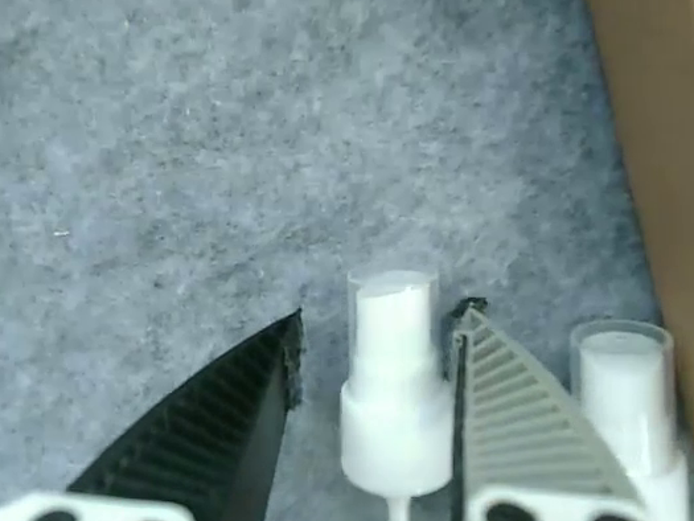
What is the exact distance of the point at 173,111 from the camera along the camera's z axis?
0.116 meters

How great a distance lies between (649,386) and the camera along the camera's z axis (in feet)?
0.364

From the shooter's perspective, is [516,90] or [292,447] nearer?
[516,90]

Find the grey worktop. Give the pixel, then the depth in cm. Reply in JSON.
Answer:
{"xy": [163, 126], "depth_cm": 11.7}

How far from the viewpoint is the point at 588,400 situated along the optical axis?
4.64 inches

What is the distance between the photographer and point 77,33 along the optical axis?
0.113m

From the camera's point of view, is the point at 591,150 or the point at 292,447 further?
the point at 292,447

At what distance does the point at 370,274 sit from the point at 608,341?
47mm

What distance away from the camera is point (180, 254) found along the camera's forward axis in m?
0.125

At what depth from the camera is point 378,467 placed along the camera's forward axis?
0.108 m

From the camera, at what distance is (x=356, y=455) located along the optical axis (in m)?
0.111

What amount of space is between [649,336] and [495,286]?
3.0 centimetres

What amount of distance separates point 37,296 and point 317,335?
6.3 cm

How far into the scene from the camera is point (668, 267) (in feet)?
0.366

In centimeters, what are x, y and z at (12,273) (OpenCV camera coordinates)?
(-7.3, 0.3, 12.9)

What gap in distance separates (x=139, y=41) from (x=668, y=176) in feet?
0.315

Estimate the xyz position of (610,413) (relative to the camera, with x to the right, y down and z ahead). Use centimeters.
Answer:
(4.9, 2.8, 11.5)
